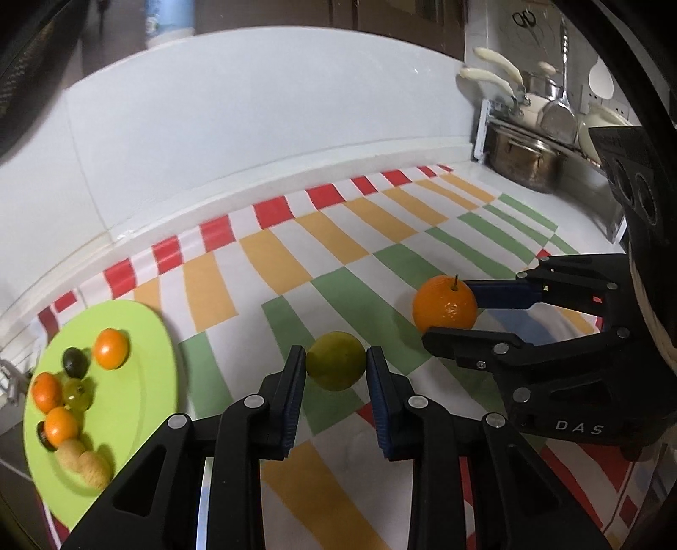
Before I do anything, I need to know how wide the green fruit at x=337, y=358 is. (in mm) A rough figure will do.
28 millimeters

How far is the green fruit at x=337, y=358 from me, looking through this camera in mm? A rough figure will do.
114 millimeters

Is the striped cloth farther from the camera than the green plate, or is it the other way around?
the striped cloth

